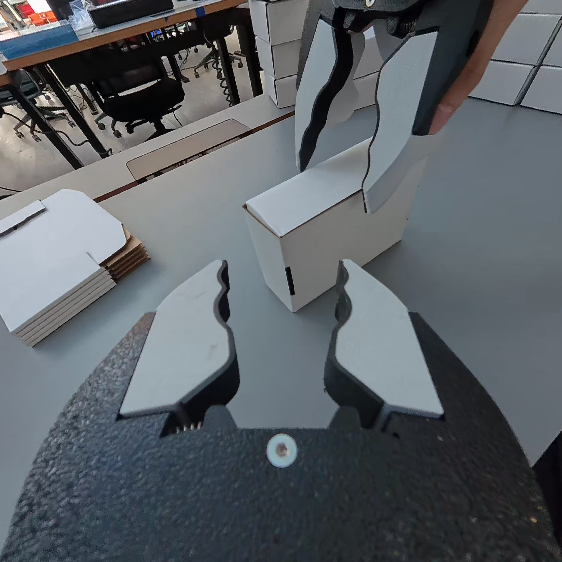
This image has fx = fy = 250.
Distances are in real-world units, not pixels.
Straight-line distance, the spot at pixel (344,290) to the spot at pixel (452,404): 5 centimeters.
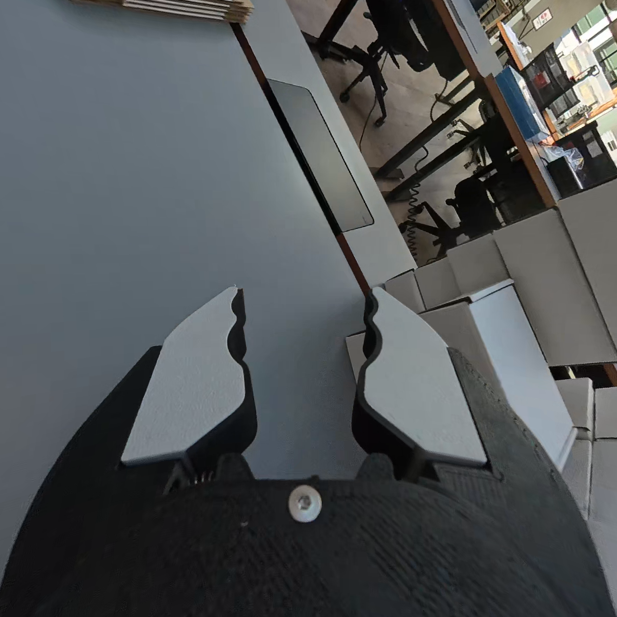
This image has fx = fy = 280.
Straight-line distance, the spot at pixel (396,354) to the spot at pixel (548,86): 398 centimeters.
